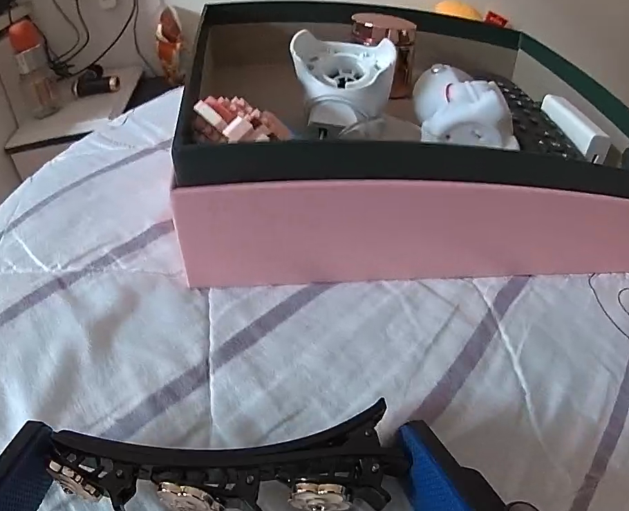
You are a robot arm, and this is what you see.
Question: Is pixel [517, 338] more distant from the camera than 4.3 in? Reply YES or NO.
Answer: YES

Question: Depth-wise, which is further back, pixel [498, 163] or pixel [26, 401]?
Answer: pixel [498, 163]

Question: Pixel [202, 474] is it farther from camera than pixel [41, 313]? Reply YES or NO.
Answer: NO

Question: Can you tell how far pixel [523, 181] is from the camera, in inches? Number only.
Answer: 5.5

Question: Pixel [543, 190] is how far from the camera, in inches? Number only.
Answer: 5.6

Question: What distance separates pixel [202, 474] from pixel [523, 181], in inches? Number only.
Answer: 5.5

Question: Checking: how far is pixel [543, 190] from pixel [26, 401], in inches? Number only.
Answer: 7.7

